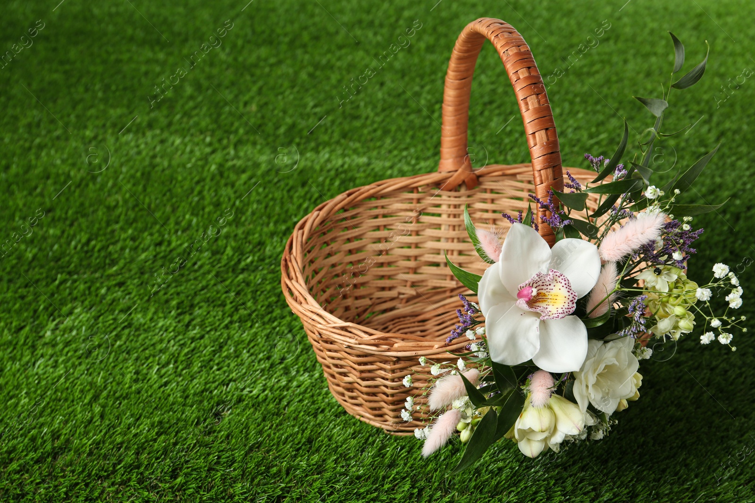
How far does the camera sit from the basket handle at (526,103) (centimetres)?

Roughly 55.7cm

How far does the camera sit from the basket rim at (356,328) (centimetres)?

Roughly 59.1cm

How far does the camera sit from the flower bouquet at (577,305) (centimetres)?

Roughly 52.6cm

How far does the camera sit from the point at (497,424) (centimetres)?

Roughly 51.5cm

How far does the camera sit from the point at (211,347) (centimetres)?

Roughly 81.4cm

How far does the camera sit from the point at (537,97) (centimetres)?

Roughly 55.4cm

